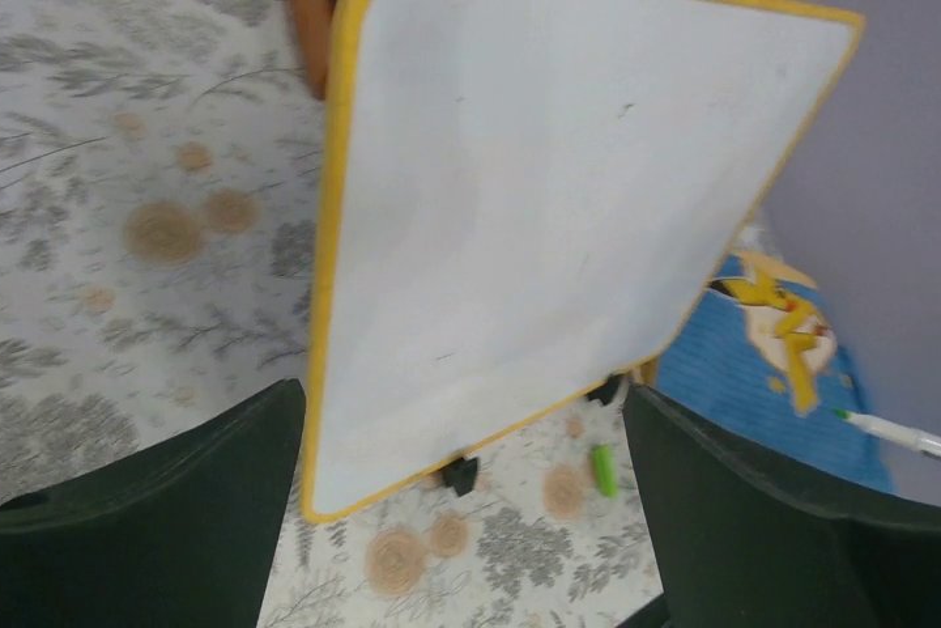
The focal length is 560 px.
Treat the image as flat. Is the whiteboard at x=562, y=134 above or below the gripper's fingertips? above
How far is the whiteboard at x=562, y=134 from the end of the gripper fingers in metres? 0.122 meters
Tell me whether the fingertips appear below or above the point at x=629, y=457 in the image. above
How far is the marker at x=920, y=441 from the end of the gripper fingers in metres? 0.221 meters
